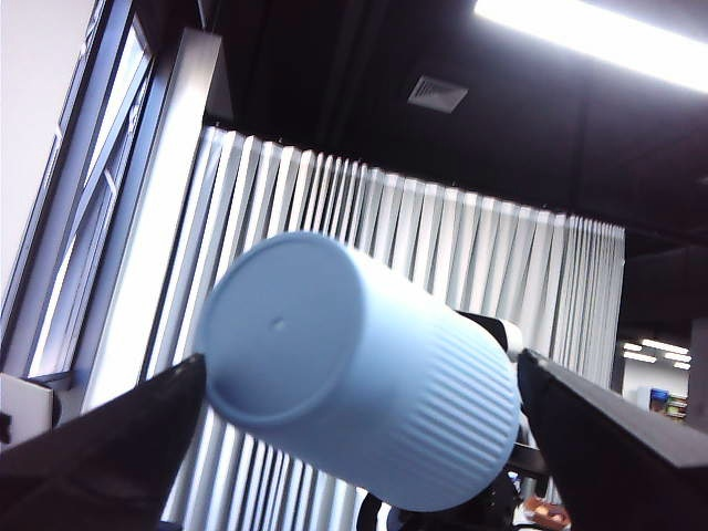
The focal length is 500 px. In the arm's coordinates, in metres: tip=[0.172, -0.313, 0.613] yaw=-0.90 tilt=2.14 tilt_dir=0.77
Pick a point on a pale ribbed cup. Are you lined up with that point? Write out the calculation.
Pale ribbed cup: at (365, 375)
Where the gripper would land if lowered vertically: (350, 449)
Offset right in the picture ~ 0.001 m
Offset up in the picture ~ -0.015 m, ignoring height (the point only appears above the landing spot because of the viewpoint)
Picture right, in the arm's axes = (cos(yaw), sin(yaw)) = (cos(-0.90), sin(-0.90)) = (0.622, -0.783)
Picture up, in the arm's axes = (-sin(yaw), cos(yaw)) = (0.783, 0.622)
Move = offset right * picture right + offset up * picture up = 0.001 * (0.622, -0.783) + (-0.015) * (0.783, 0.622) = (-0.011, -0.010) m
Target = tip + move = (0.172, -0.313) + (-0.011, -0.010) = (0.161, -0.323) m
Length of the move = sqrt((-0.011)**2 + (-0.010)**2) = 0.015 m
Lined up (within 0.02 m)? 0.015 < 0.02, so yes
